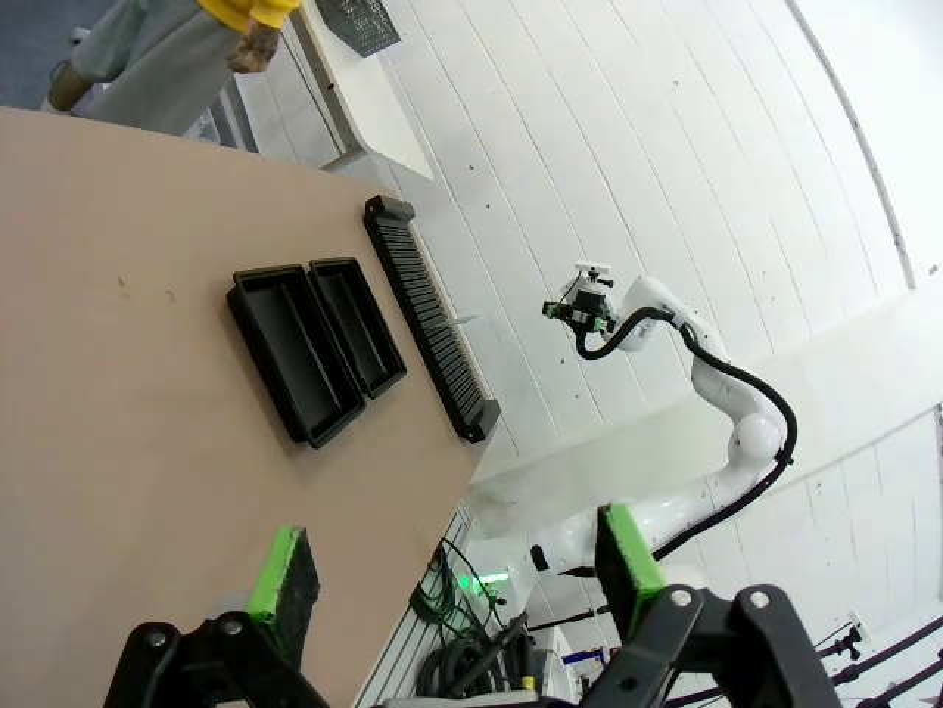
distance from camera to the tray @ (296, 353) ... 23 in
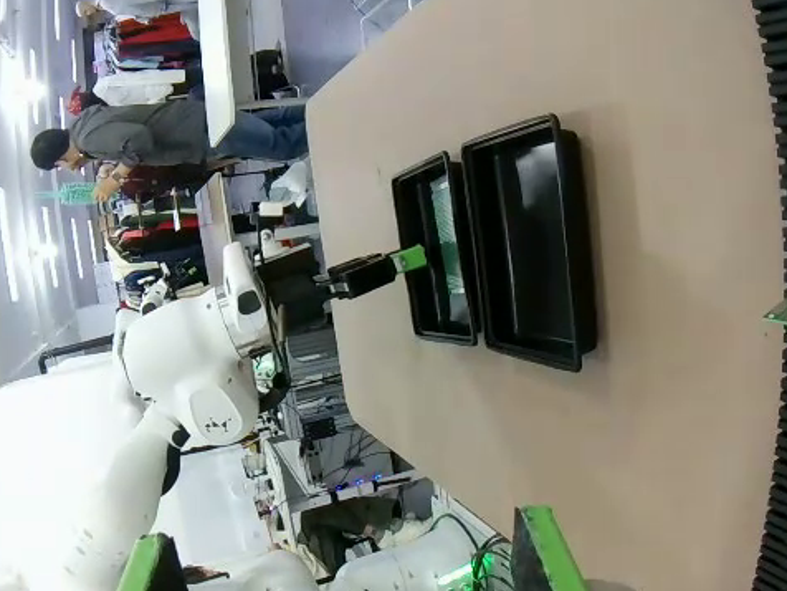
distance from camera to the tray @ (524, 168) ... 19 in
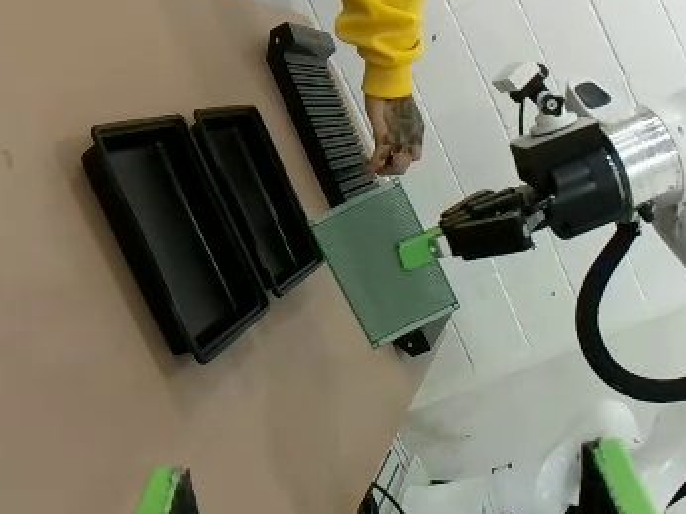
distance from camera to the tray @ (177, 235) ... 23 in
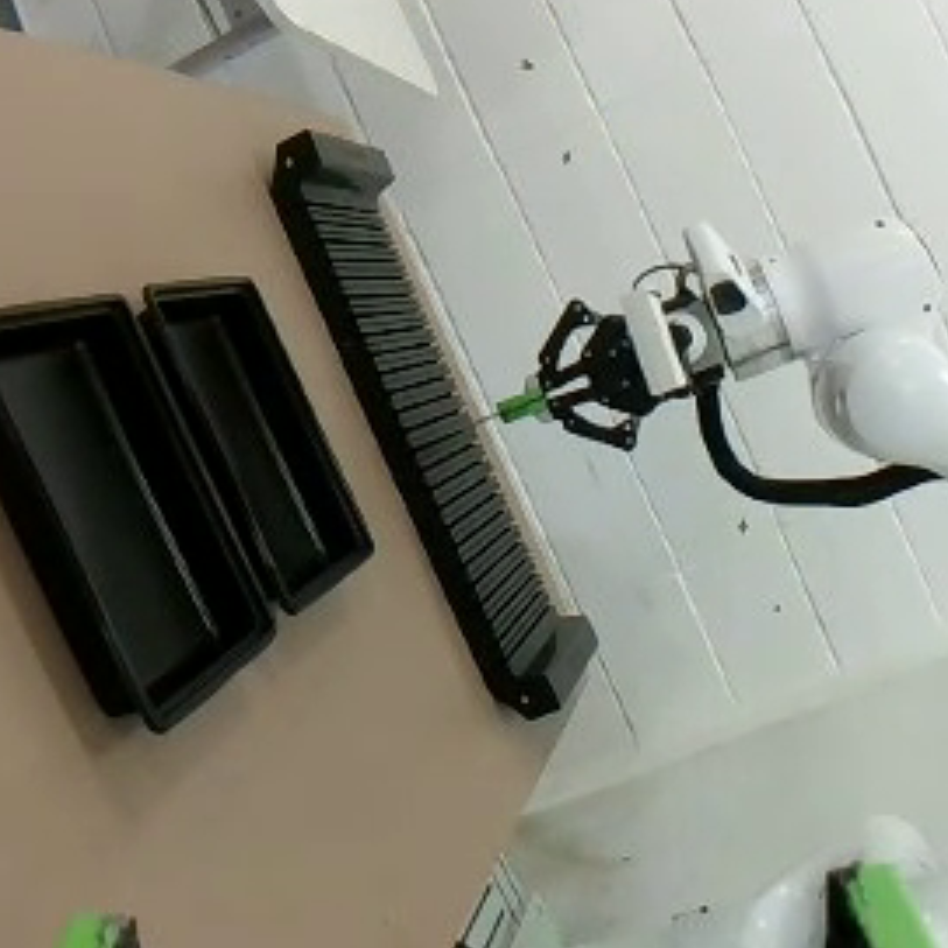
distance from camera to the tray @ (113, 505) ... 23 in
